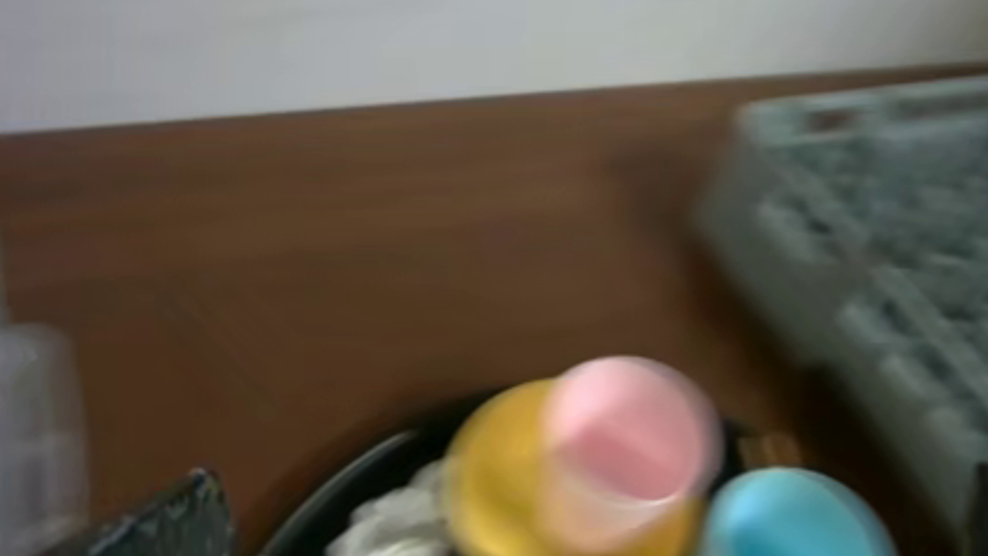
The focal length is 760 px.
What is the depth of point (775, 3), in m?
0.728
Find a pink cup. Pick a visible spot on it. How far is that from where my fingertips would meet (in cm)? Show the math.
Where the fingertips would meet: pixel (596, 509), depth: about 9.5 cm
Pink cup: pixel (629, 415), depth: about 35.9 cm
Forward = object depth - fingertip depth = 35.9 - 9.5 = 26.4 cm
Right of the fingertips: about 1.3 cm
Down from the fingertips: about 4.9 cm
Distance = sqrt(forward^2 + right^2 + down^2) = sqrt(26.4^2 + 1.3^2 + 4.9^2) = 26.9 cm
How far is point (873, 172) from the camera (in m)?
0.654
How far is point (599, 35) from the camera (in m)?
0.668
